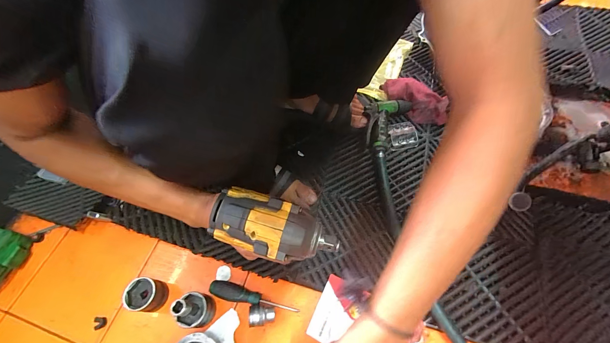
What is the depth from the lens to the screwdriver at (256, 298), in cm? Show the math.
Edge pixels: (210, 283), (297, 312)
Actual size across the view ~ 15.7 cm
Size in pixels = sqrt((297 - 210)**2 + (312 - 283)**2) = 92 px
Focal length ~ 260 px
Depth = focal length * actual size / size in pixels = 260 * 15.7 / 92 = 44.4 cm
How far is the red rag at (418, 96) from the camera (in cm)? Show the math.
Edge pixels: (383, 84), (447, 120)
Actual size across the view ~ 17.8 cm
Size in pixels = sqrt((447 - 383)**2 + (120 - 84)**2) = 73 px
Depth = focal length * actual size / size in pixels = 260 * 17.8 / 73 = 63.4 cm
